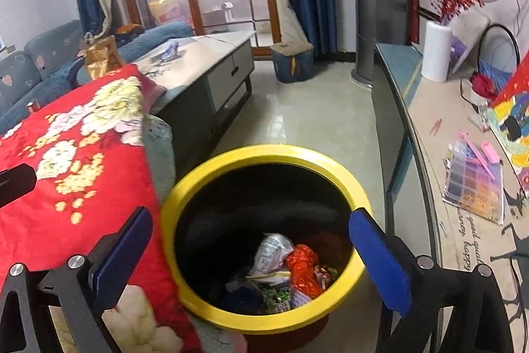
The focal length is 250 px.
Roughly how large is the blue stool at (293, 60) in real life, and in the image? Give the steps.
Physical size: about 28.8 cm
Edges: (273, 64), (313, 58)
Apparent size = sqrt((313 - 273)^2 + (64 - 58)^2) = 40 px
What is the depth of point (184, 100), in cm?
89.4
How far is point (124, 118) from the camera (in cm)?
40.0
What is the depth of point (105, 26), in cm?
208.8
